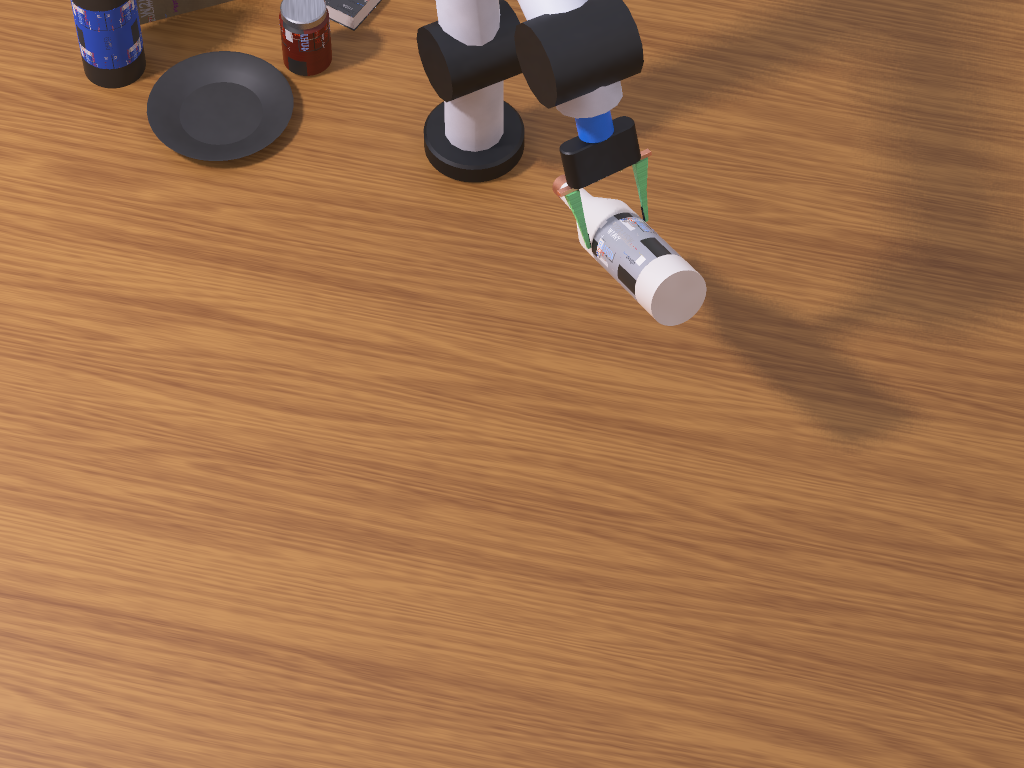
i need the depth for the spot at pixel (528, 103)
(in feet)
12.0

whether the jar at (305, 36) is farther from the viewer than the bottle at (639, 259)
(Y/N)
Y

Depth to the plate at (220, 106), please. (in feet)
11.9

What's the distance between the plate at (220, 106) and the bottle at (639, 259), in feet?
2.6

Estimate the distance that separates the spot at pixel (220, 89) and the jar at (305, 36). (in feet)
0.5

How far is the spot at pixel (162, 378) from where the picture was taken, in feet?
11.1

Estimate how far from the lens the spot at pixel (631, 88) is. (in feet)
12.0

